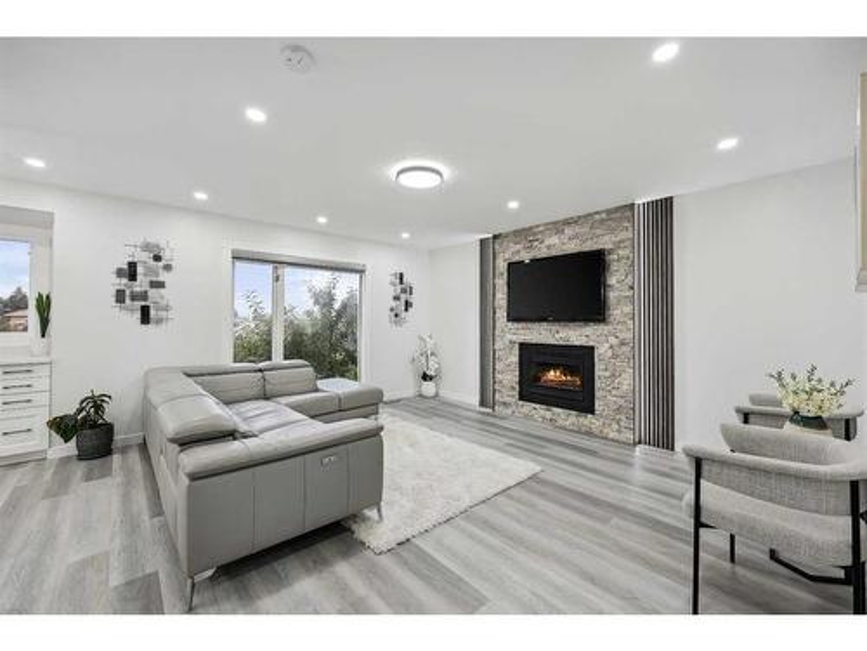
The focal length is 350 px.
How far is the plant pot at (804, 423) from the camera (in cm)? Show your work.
Edges: (783, 424), (831, 431)
Physical size ~ 26.3 cm
Apparent size = sqrt((831 - 783)**2 + (431 - 424)**2) = 49 px
Depth = focal length * physical size / apparent size = 350 * 26.3 / 49 = 187.9 cm
